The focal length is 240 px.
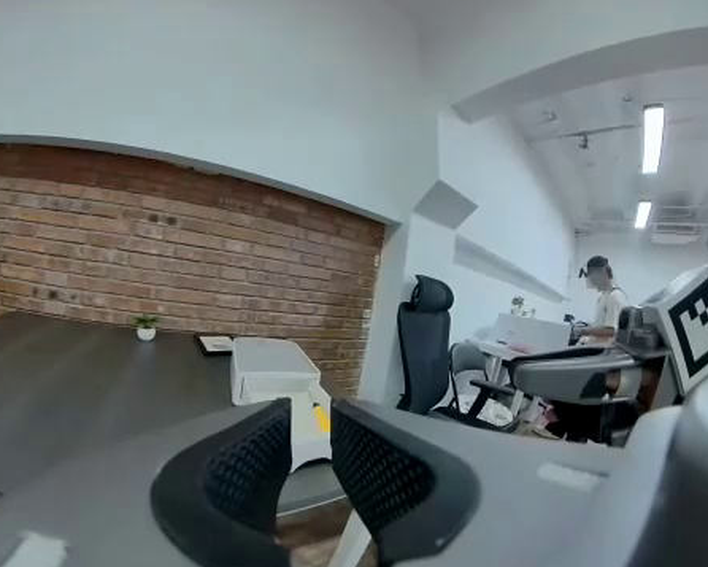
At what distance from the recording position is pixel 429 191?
1127 millimetres

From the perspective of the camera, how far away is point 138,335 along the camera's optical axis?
0.593m

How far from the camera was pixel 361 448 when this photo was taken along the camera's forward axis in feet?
0.245

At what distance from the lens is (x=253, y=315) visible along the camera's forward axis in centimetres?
96.4

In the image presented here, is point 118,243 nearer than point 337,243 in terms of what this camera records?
Yes

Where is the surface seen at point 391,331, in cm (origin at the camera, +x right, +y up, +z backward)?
(19.3, -24.1, -121.7)

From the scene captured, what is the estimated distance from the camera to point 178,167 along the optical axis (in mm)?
729

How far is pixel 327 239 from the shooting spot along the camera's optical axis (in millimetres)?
1150

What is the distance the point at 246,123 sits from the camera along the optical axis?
751 millimetres

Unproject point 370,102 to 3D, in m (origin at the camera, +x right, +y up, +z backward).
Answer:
(0.114, 0.923, -1.074)

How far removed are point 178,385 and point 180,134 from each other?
32.11 inches

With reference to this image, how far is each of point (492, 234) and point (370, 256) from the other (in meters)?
1.160

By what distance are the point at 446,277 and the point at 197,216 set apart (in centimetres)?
131.8

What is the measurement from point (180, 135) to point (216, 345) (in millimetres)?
763

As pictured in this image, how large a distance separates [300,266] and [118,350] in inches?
31.09

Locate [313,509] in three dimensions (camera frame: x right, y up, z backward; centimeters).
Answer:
(-4.5, -32.8, -26.6)

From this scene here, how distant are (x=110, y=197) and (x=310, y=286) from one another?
36.65 inches

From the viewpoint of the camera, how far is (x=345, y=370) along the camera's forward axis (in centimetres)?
128.4

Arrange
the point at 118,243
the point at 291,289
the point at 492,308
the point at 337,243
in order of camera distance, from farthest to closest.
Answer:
1. the point at 492,308
2. the point at 337,243
3. the point at 291,289
4. the point at 118,243

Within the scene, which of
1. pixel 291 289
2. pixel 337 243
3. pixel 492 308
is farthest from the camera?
pixel 492 308

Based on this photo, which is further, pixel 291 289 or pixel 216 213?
pixel 291 289

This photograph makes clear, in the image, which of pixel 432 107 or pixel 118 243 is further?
pixel 432 107

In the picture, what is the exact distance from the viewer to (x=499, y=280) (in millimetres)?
2299
